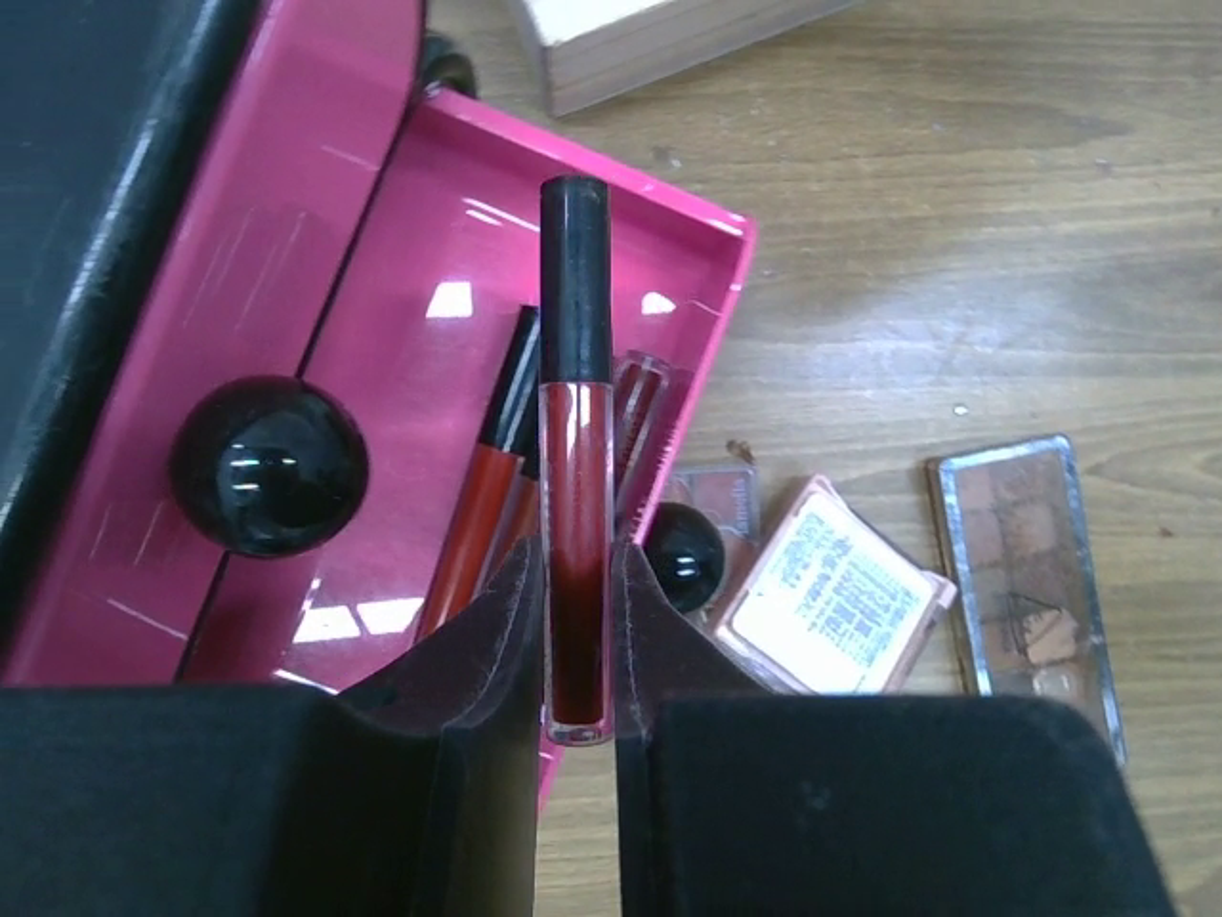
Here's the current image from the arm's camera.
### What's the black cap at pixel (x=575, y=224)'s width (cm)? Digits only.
1.2

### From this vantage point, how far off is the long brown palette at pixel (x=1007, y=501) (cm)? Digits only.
27.4

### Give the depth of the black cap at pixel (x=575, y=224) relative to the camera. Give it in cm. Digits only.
12.8

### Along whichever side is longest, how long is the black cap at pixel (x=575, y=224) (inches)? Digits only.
1.4

